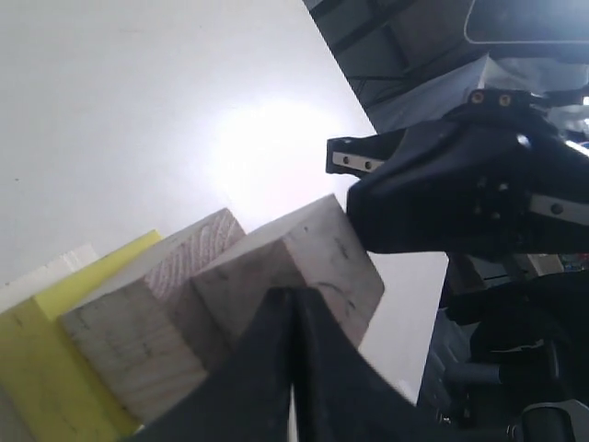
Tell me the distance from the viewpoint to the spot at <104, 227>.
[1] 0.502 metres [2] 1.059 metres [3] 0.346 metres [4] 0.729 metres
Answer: [3] 0.346 metres
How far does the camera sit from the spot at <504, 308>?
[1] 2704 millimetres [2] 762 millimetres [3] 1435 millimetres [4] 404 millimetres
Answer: [3] 1435 millimetres
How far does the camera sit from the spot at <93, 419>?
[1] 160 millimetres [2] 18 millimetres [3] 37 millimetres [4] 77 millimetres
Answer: [1] 160 millimetres
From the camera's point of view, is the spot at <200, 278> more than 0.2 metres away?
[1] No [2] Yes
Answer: [1] No
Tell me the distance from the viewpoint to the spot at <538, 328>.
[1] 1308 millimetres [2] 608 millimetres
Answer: [1] 1308 millimetres
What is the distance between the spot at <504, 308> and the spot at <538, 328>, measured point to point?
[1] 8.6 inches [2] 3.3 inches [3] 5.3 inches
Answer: [3] 5.3 inches
